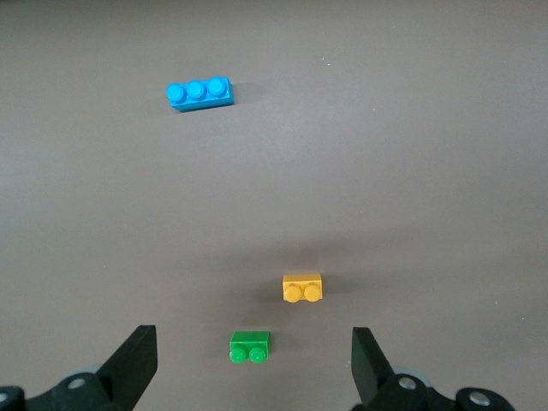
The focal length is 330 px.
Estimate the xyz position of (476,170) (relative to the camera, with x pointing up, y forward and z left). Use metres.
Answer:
(0.062, 0.534, -0.324)

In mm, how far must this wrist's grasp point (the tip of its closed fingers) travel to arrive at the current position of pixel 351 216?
414

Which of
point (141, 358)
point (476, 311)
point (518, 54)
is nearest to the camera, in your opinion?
point (141, 358)

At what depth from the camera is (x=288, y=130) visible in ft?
1.768

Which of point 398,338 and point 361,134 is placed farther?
point 398,338

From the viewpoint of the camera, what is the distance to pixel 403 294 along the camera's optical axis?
56.6 cm

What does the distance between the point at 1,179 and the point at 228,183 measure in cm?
39.7

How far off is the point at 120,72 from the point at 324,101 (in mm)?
337

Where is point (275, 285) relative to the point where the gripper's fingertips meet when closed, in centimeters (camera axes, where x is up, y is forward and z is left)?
(-7.0, 40.9, -0.8)

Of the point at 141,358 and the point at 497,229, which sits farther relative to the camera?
the point at 497,229

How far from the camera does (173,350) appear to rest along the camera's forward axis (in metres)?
0.598

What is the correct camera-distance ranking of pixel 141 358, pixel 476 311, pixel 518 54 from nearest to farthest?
pixel 141 358, pixel 518 54, pixel 476 311

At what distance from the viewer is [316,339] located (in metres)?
0.583

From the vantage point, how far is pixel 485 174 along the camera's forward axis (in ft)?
1.750

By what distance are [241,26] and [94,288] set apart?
1.684 ft

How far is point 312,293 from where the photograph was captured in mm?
526

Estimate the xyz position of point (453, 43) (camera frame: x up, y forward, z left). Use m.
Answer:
(0.258, 0.511, -0.274)

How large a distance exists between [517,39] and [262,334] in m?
0.622

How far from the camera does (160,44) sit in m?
0.530

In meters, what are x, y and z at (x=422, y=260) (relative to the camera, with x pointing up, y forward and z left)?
(-0.087, 0.557, -0.246)

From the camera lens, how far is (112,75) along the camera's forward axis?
539 mm

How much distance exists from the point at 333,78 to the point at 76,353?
0.666 m

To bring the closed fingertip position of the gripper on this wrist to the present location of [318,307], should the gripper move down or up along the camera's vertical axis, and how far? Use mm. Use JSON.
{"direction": "down", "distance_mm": 109}

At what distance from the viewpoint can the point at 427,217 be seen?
0.547m

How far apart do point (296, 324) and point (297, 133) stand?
1.075 ft

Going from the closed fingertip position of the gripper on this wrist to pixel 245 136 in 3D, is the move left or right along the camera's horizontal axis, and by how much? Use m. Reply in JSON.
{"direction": "left", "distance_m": 0.041}
